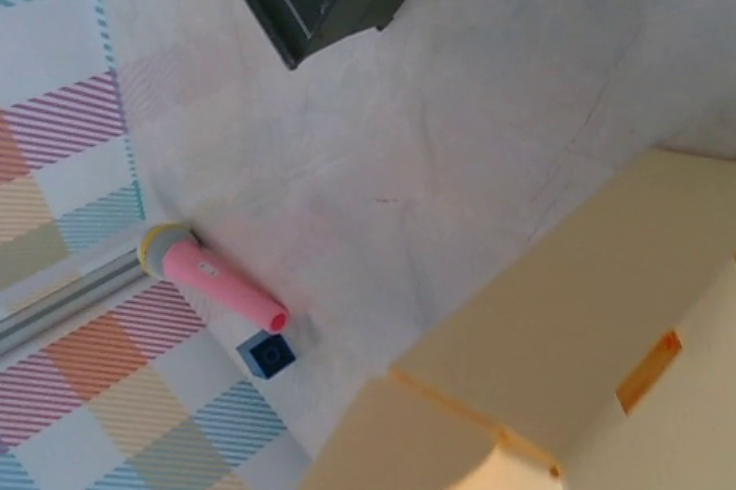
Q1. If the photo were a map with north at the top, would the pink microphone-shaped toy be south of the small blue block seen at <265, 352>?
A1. no

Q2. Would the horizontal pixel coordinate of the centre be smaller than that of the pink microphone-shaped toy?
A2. no

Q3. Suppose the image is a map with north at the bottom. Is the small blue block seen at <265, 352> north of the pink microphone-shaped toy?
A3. yes

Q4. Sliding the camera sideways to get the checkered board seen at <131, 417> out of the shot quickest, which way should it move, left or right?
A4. right

